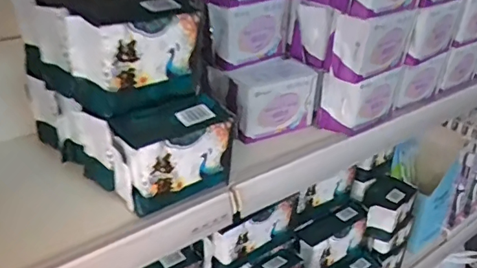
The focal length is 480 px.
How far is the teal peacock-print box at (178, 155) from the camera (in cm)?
48.3
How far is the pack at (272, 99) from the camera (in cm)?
62.5
